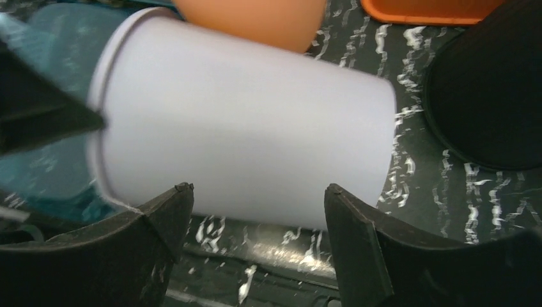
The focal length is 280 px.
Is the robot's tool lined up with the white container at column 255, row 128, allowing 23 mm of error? no
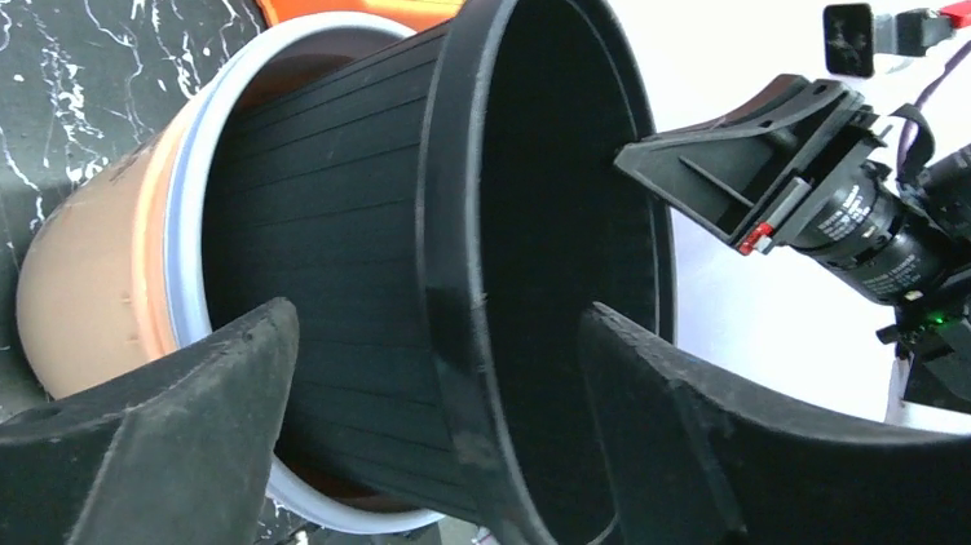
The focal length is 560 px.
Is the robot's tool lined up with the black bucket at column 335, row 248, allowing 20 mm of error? no
